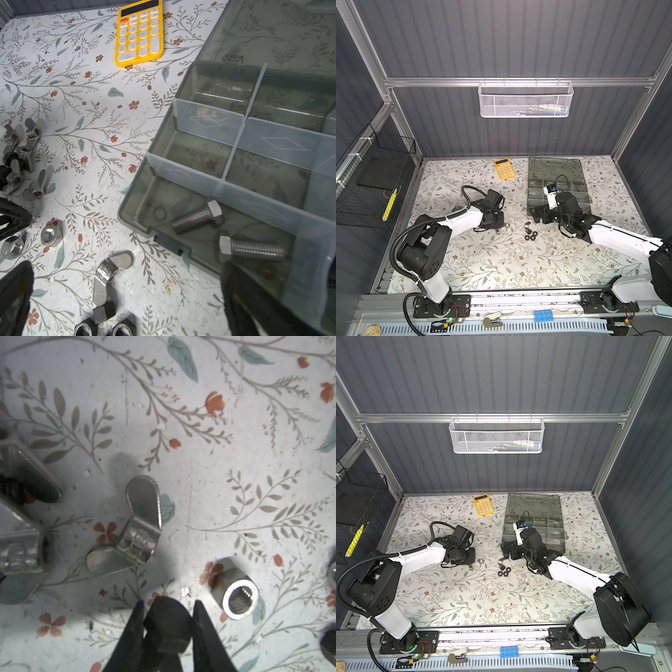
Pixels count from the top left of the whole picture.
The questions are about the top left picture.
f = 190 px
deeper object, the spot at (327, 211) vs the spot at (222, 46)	The spot at (222, 46).
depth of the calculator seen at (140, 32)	33 cm.
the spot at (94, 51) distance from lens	35 cm.
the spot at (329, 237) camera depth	15 cm.
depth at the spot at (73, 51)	36 cm.
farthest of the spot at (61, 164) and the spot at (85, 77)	The spot at (85, 77).
